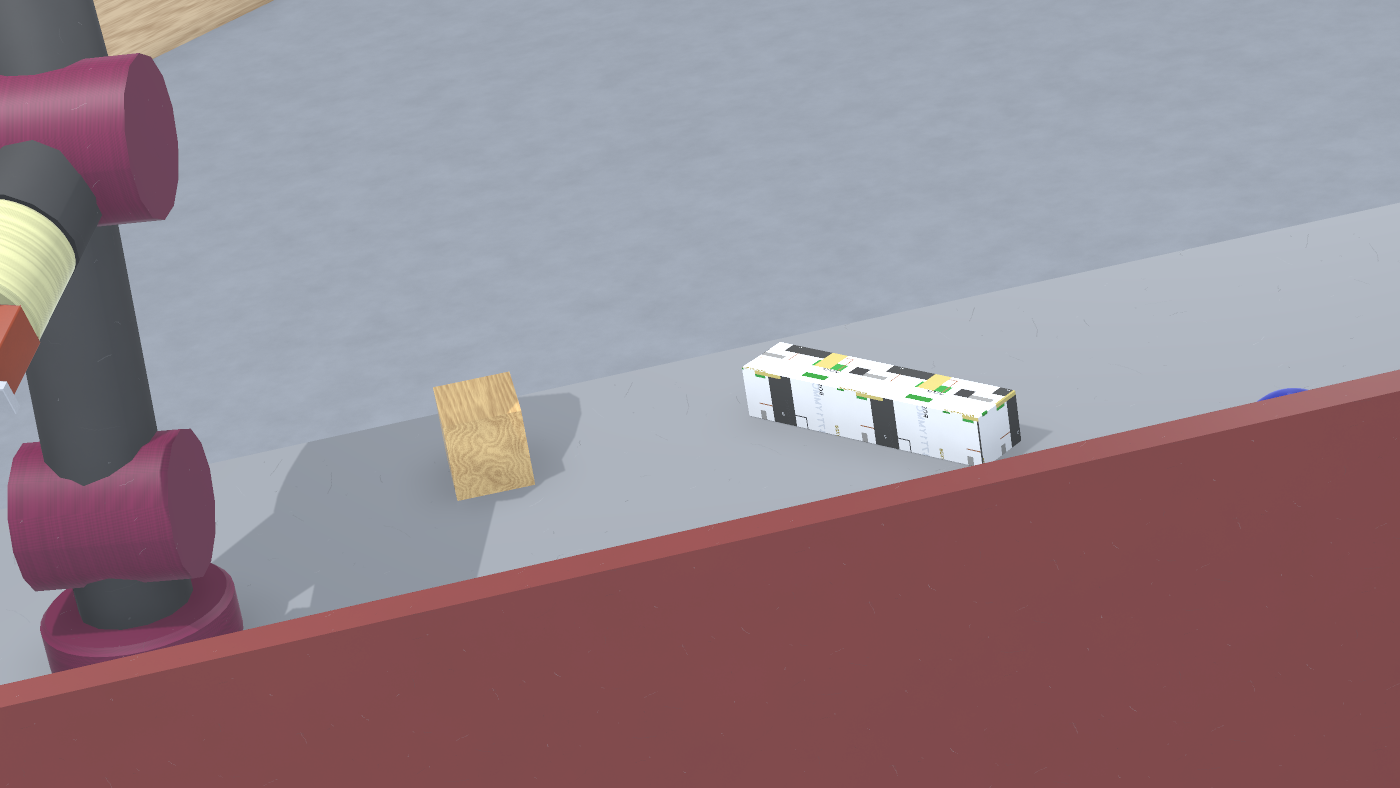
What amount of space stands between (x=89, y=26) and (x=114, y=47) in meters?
3.57

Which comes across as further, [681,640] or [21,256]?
[21,256]

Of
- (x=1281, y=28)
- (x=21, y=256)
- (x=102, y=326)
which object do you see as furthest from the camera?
(x=1281, y=28)

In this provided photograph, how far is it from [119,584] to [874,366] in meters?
0.52

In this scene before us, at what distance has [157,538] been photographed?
1.98 m

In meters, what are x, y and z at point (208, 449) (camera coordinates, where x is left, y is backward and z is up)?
(0.592, -4.030, -0.067)

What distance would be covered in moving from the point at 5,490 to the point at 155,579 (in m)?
2.06

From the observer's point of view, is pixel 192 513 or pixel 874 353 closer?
pixel 192 513

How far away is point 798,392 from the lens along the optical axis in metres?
2.20

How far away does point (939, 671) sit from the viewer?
1.49 metres

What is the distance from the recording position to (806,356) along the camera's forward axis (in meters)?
2.23

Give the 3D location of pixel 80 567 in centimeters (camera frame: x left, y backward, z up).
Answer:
(37.0, -199.9, -10.4)

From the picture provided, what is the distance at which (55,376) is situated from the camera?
1.97 m

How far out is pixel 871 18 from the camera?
16.653 feet

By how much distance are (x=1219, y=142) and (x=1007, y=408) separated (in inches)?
93.51

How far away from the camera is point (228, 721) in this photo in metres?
1.43

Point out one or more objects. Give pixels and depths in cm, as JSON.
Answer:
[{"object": "box", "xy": [882, 404], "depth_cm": 215.7}]

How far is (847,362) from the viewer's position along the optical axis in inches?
86.96
